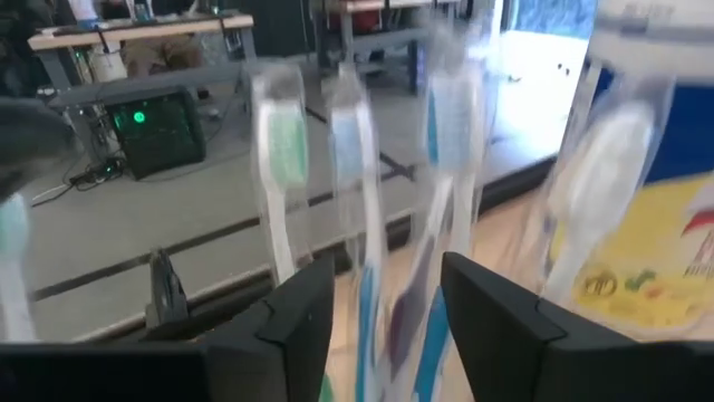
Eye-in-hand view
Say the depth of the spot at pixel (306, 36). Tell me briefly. Relative to the camera, the spot at pixel (306, 36) sits at a depth of 148.4 inches.
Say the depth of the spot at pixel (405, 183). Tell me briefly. Relative to the camera, the spot at pixel (405, 183) sits at a depth of 87.2 inches.
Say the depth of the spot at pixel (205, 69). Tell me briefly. Relative to the camera, the spot at pixel (205, 69) sits at a depth of 105.9 inches.
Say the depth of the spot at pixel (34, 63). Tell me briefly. Relative to the camera, the spot at pixel (34, 63) sits at a depth of 100.7 inches.
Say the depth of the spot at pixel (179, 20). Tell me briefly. Relative to the camera, the spot at pixel (179, 20) sits at a depth of 100.1 inches.
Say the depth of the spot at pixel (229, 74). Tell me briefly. Relative to the camera, the spot at pixel (229, 74) sits at a depth of 109.1 inches.
